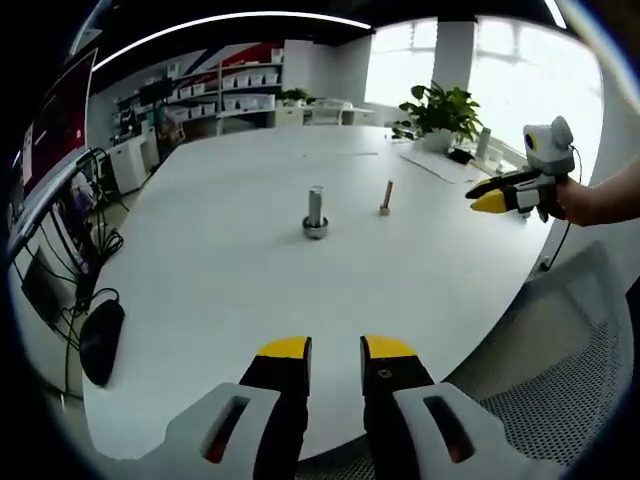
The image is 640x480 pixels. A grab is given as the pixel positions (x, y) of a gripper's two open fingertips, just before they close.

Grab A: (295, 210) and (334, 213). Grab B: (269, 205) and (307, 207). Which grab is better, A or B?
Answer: A

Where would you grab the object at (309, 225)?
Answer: [[300, 215], [332, 207]]

